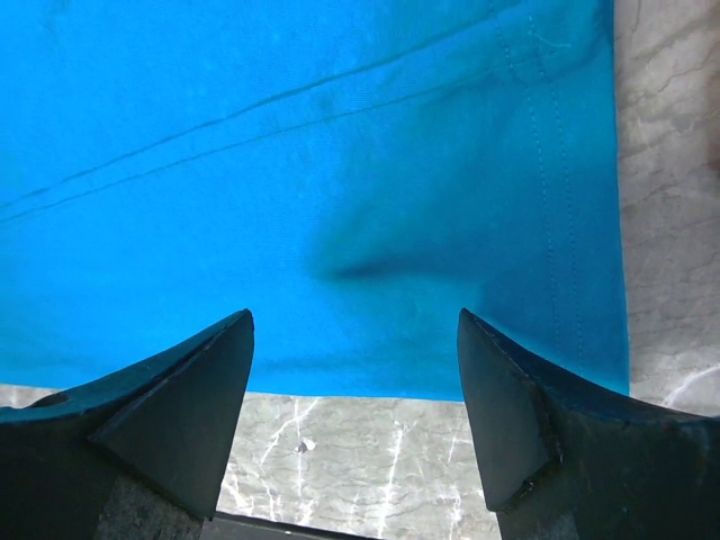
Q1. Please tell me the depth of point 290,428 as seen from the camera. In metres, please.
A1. 0.231 metres.

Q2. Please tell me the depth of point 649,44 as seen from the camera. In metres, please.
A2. 0.111 metres.

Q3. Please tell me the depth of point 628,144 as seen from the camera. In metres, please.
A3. 0.122 metres.

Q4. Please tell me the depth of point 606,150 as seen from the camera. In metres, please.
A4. 0.124 metres.

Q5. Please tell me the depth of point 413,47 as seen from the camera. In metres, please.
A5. 0.129 metres.

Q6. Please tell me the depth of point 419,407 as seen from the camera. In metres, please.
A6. 0.194 metres.

